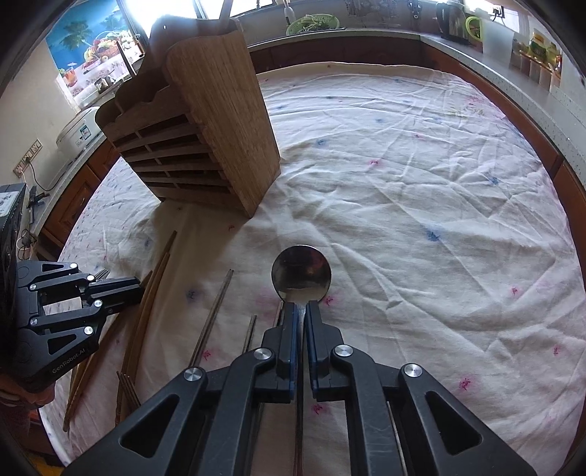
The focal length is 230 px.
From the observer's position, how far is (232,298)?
0.14 m

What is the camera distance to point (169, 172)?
0.534 feet

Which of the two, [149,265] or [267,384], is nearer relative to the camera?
[267,384]

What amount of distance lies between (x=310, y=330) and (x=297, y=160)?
6.13 inches

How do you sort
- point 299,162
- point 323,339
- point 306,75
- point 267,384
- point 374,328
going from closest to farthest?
point 267,384, point 323,339, point 374,328, point 299,162, point 306,75

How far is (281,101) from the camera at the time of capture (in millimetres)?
287

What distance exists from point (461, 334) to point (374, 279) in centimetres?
6.4

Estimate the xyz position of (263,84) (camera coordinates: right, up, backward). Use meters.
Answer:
(-0.064, 0.307, -0.329)

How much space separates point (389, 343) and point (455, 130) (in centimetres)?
23.6

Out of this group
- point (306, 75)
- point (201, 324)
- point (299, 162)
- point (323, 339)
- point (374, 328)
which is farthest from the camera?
point (306, 75)

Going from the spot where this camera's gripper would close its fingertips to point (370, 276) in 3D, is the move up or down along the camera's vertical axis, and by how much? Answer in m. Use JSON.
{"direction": "up", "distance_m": 0.021}

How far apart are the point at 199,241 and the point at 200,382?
0.438 feet

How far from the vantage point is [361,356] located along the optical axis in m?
0.08

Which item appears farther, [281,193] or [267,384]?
[281,193]

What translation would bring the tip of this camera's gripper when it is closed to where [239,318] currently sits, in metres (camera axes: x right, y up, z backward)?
(-0.037, -0.005, -0.004)

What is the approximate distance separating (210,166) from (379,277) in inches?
5.06

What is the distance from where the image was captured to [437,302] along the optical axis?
109 millimetres

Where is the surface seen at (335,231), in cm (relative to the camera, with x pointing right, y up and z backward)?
(2.5, 1.3, -14.9)

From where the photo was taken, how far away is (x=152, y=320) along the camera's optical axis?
0.14 metres

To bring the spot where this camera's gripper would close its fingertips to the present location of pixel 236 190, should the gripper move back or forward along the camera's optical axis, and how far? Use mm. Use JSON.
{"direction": "forward", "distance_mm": 22}

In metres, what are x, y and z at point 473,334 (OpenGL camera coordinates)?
(0.100, -0.047, -0.092)

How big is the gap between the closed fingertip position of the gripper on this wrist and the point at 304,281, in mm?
19

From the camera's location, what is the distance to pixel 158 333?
0.14 m

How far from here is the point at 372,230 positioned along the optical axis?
0.14m

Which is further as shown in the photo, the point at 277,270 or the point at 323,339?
the point at 277,270

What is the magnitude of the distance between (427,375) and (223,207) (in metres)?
0.19

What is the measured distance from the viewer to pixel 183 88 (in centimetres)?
8.3
